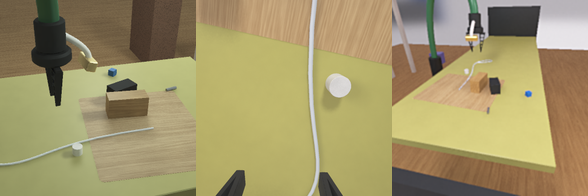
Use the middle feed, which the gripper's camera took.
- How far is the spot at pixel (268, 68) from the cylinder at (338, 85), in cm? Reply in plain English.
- The spot at pixel (268, 68) and the cylinder at (338, 85) sit about 8.3 cm from each other.
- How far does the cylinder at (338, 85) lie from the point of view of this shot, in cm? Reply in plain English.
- From where the picture was taken, the cylinder at (338, 85) is about 17.4 cm away.
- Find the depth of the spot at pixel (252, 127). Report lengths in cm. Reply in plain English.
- The spot at pixel (252, 127) is at a depth of 20.9 cm.
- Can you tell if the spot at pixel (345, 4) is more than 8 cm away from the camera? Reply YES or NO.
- YES
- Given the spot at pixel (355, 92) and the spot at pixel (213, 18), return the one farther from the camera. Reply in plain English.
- For the spot at pixel (355, 92) versus the spot at pixel (213, 18), the deeper object is the spot at pixel (355, 92).
